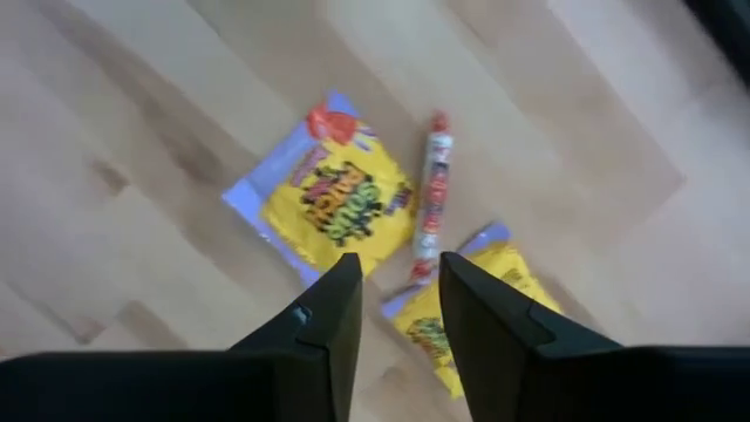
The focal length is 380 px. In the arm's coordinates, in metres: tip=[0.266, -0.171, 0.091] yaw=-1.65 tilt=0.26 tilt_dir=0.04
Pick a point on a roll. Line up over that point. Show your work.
Roll: pixel (433, 192)
Where the gripper would land: (400, 228)
Error right in the image ≈ 0.016 m
Error up in the image ≈ 0.018 m
Image right, in the arm's axes = (cos(yaw), sin(yaw)) = (cos(-1.65), sin(-1.65)) = (-0.079, -0.997)
Image up, in the arm's axes = (-sin(yaw), cos(yaw)) = (0.997, -0.079)
Move = error right * image right + error up * image up = 0.016 * (-0.079, -0.997) + 0.018 * (0.997, -0.079) = (0.017, -0.017) m
Goal = tip + move = (0.266, -0.171) + (0.017, -0.017) = (0.283, -0.188) m
Distance to move = sqrt(0.017^2 + (-0.017)^2) = 0.024 m
Lined up to begin with (within 0.02 m)? 0.024 >= 0.02, so no
